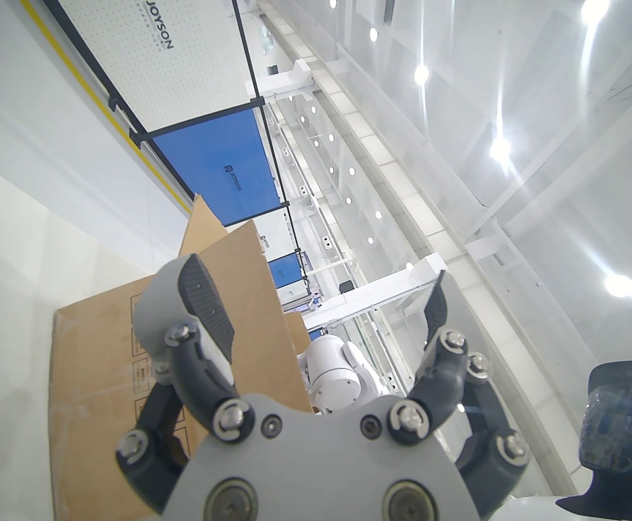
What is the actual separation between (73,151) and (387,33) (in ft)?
28.57

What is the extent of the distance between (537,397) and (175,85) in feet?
27.80

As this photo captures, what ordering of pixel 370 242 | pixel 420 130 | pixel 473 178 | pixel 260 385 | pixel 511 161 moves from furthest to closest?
pixel 370 242 → pixel 420 130 → pixel 473 178 → pixel 511 161 → pixel 260 385

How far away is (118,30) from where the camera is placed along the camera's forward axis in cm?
136.9

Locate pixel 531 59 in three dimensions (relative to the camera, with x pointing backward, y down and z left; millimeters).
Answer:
(-3828, -3703, -3826)

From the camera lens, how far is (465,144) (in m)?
5.70

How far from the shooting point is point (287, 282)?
5.40 m

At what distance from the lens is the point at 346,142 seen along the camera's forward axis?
8974 millimetres

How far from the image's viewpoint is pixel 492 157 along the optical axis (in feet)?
17.11

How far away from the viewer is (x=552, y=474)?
4800 mm

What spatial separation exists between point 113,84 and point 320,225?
23.615 ft

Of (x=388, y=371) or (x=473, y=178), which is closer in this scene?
(x=473, y=178)

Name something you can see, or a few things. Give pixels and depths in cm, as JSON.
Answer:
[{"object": "box wall", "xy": [98, 355], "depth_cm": 23.7}]

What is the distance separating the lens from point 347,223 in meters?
9.48

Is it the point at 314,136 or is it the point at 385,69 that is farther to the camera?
the point at 314,136

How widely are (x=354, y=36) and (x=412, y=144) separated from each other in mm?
4453

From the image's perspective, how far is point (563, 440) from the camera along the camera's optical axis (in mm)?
4718

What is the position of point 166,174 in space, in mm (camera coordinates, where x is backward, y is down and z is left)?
(-2396, -900, 1627)
